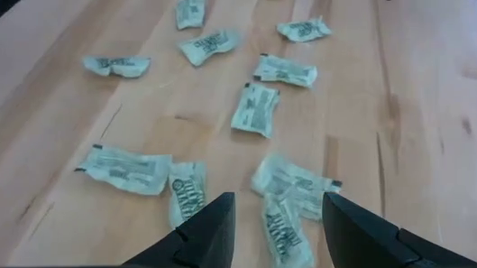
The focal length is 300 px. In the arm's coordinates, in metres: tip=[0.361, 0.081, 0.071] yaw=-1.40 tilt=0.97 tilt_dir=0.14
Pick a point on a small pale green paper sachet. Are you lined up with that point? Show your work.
Small pale green paper sachet: pixel (132, 171)
Going straight down, the gripper lands at: (269, 266)
Error right in the image: about -0.093 m
Error up in the image: about 0.058 m
Image right, in the arm's axes = (cos(yaw), sin(yaw)) = (cos(-1.40), sin(-1.40)) = (0.170, -0.985)
Image up, in the arm's axes = (-sin(yaw), cos(yaw)) = (0.985, 0.170)
Move = error right * image right + error up * image up = -0.093 * (0.170, -0.985) + 0.058 * (0.985, 0.170) = (0.041, 0.101) m
Target = tip + move = (0.361, 0.081) + (0.041, 0.101) = (0.402, 0.182) m
Distance to move = sqrt(0.041^2 + 0.101^2) = 0.109 m
Lined up (within 0.02 m)? 0.109 >= 0.02, so no
